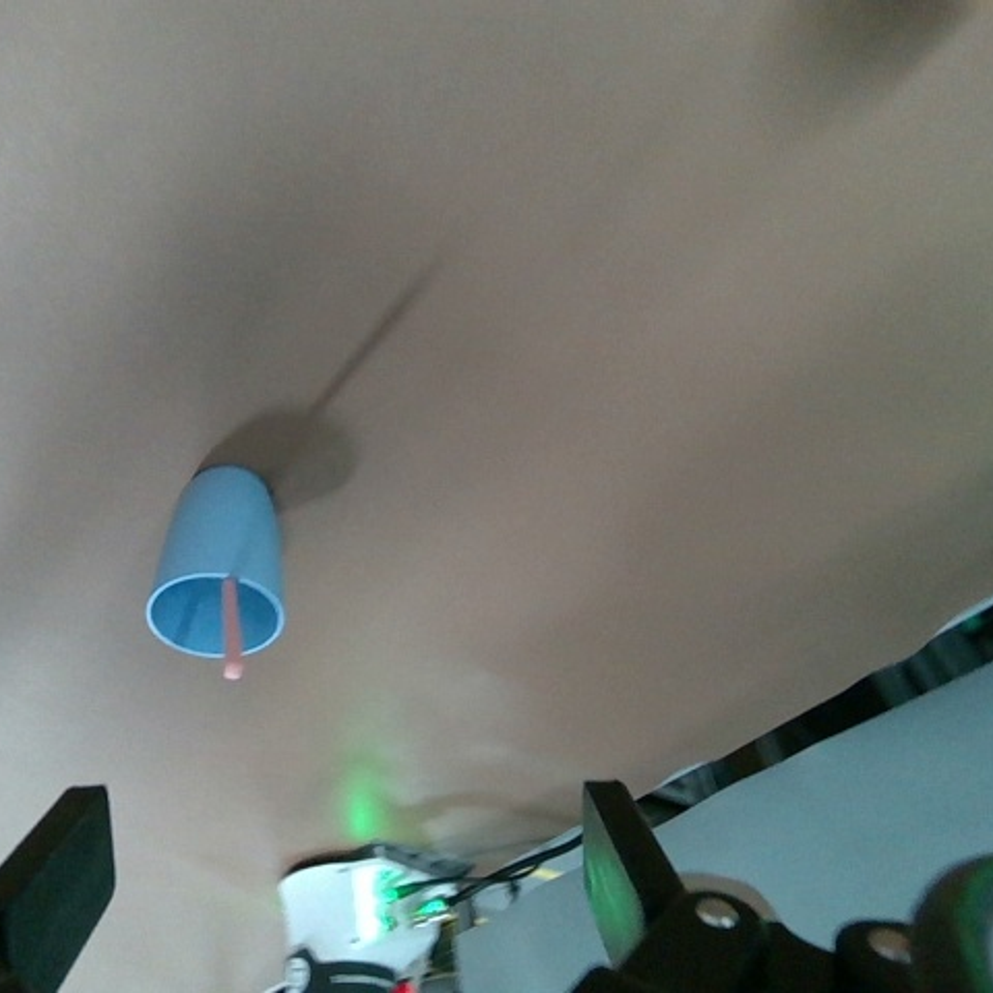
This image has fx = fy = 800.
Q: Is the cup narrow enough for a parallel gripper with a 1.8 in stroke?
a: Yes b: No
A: b
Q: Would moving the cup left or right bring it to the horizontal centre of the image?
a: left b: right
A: b
